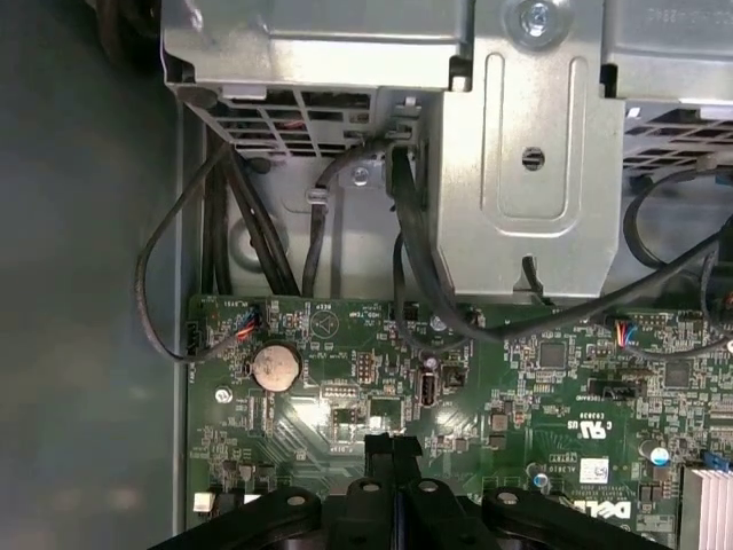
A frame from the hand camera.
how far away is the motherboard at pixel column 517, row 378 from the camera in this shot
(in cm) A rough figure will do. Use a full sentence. Relative to the camera, the motherboard at pixel column 517, row 378 sits at a depth of 20 centimetres.
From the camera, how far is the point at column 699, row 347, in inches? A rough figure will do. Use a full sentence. The point at column 699, row 347 lies at roughly 8 inches from the camera.
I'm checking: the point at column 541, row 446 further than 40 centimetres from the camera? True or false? false
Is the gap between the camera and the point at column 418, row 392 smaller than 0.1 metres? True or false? false
